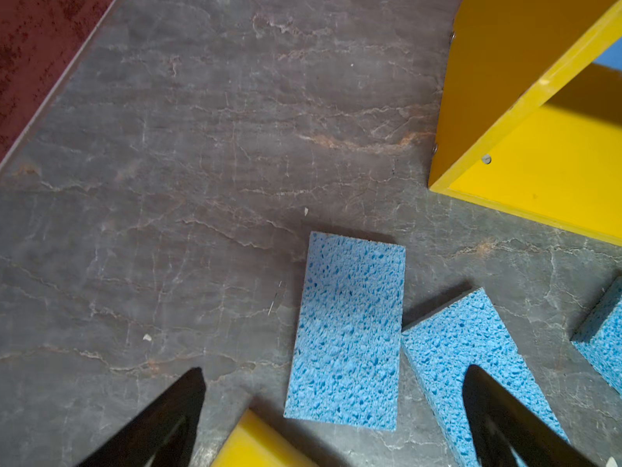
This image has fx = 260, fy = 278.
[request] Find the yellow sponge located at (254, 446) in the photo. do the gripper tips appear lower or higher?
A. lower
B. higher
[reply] B
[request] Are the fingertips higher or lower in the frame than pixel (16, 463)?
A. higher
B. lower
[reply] A
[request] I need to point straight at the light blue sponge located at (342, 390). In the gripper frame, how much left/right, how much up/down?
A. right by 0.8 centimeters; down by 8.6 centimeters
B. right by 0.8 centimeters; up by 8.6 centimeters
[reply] A
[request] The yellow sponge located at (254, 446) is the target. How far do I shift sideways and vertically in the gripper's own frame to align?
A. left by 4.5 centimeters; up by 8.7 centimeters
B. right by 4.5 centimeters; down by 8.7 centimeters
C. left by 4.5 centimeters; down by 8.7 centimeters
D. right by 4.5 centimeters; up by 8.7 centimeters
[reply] C
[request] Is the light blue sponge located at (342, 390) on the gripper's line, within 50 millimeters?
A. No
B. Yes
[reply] A
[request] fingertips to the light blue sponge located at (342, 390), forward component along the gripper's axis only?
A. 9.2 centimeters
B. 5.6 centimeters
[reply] B
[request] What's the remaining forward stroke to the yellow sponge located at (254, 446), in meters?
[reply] 0.025 meters
